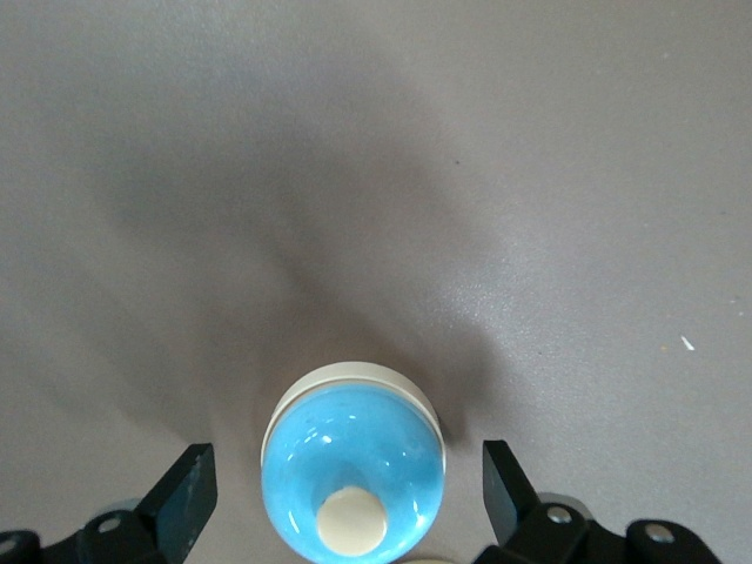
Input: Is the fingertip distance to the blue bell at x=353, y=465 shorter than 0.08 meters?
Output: Yes
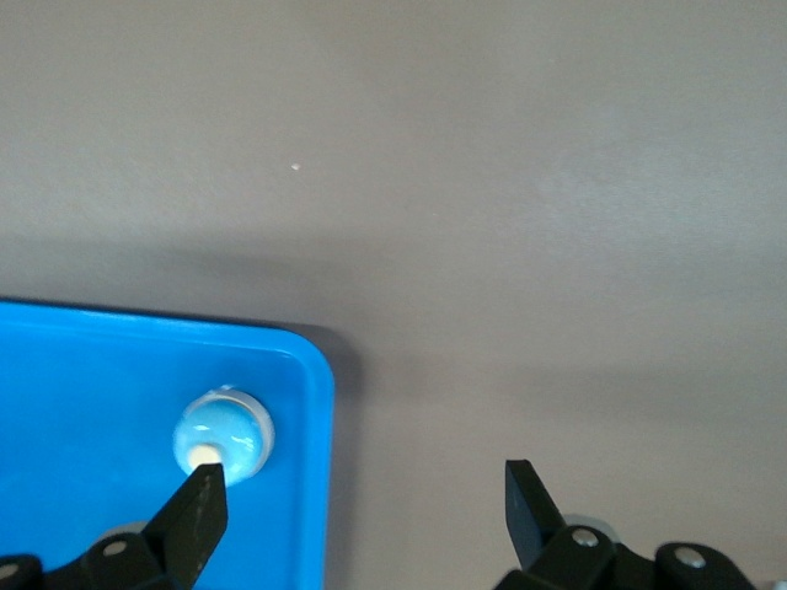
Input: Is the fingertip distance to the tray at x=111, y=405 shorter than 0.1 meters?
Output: No
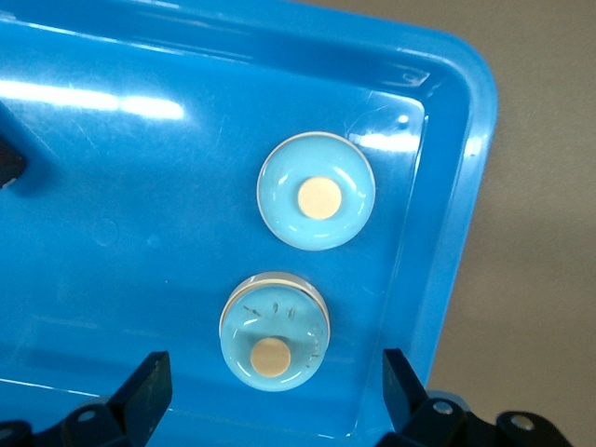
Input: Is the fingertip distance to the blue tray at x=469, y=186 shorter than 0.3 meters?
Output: Yes
